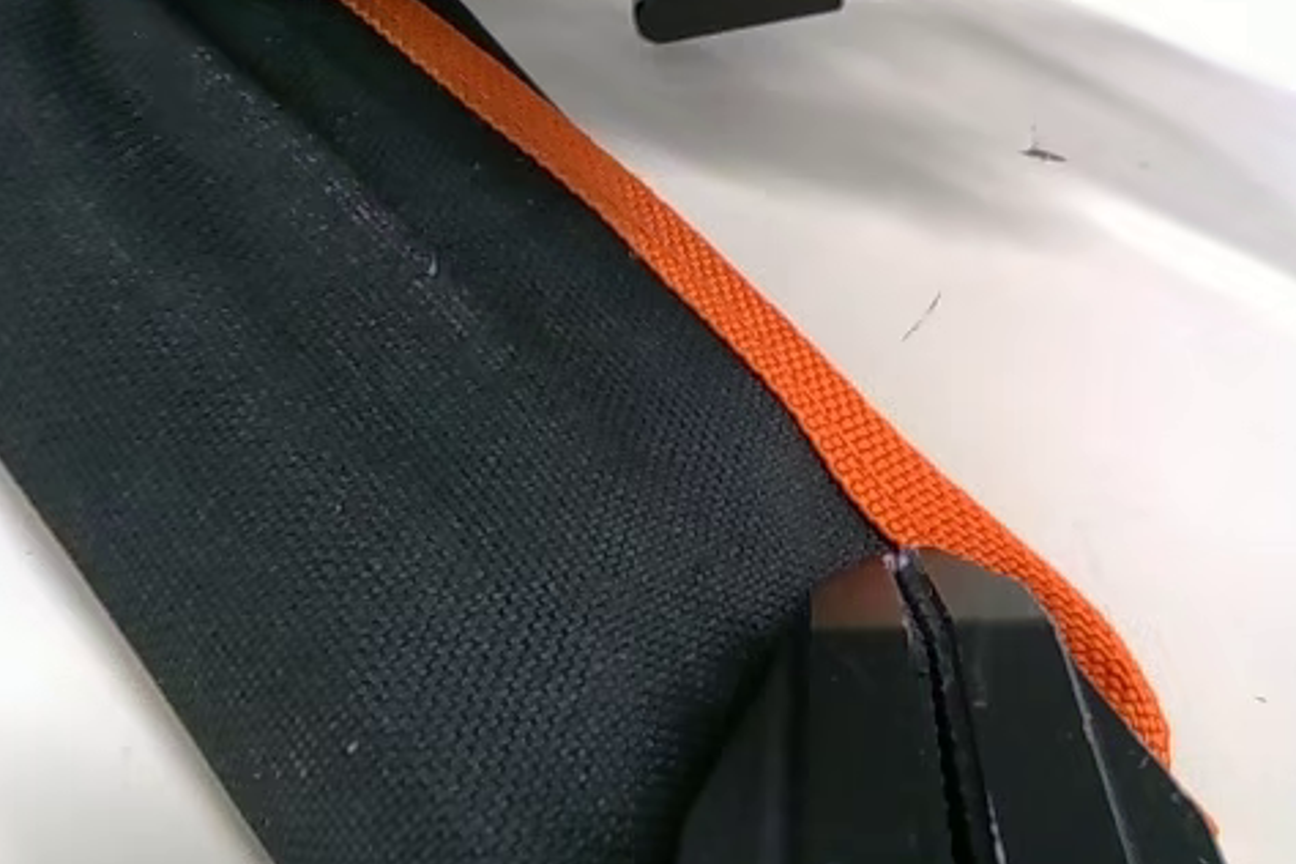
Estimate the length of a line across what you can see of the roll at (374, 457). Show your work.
Physical size ≈ 7.0 cm
Edges: (125, 638), (690, 229)
Size in pixels = √((690 − 125)² + (638 − 229)²) = 697 px
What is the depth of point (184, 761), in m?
0.090
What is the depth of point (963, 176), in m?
0.162
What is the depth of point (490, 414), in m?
0.101
